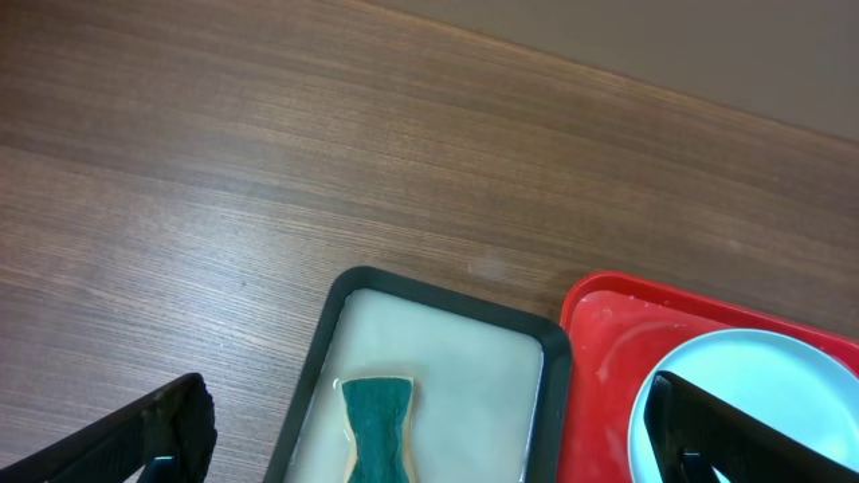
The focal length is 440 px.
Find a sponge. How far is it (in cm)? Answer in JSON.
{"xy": [377, 396], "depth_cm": 30.7}
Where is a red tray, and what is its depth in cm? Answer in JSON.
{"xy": [631, 317], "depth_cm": 37.9}
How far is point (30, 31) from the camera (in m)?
0.42
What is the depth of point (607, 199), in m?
0.42
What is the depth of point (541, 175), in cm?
42.4
